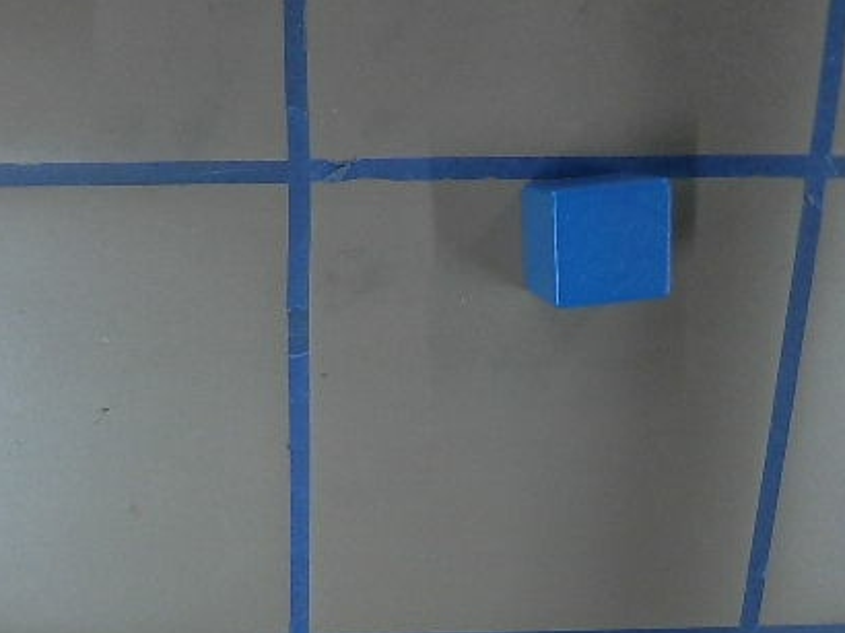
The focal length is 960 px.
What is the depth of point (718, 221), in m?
0.44
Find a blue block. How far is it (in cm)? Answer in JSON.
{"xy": [594, 231], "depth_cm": 39.1}
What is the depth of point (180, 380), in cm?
45.6
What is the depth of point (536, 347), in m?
0.46
